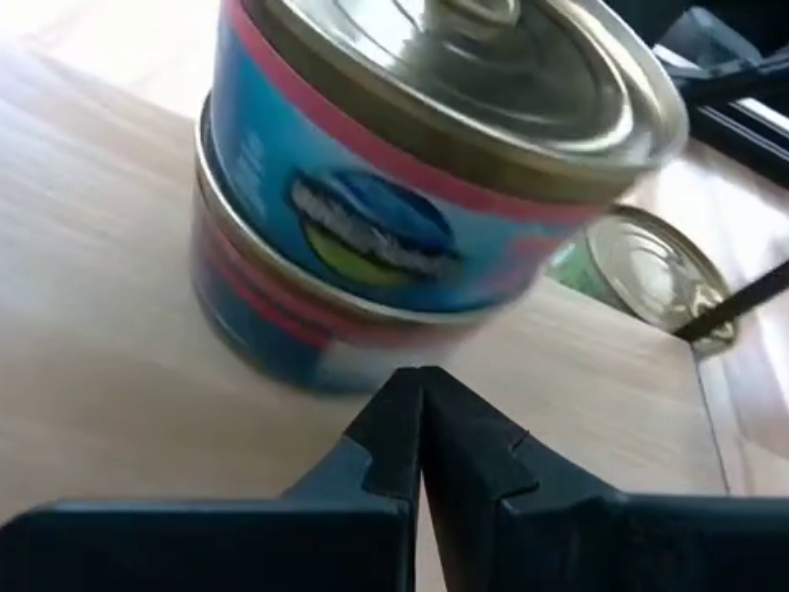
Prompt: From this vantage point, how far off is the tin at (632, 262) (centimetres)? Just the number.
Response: 25.2

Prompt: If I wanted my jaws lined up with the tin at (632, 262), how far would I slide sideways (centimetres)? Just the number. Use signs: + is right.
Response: 11.2

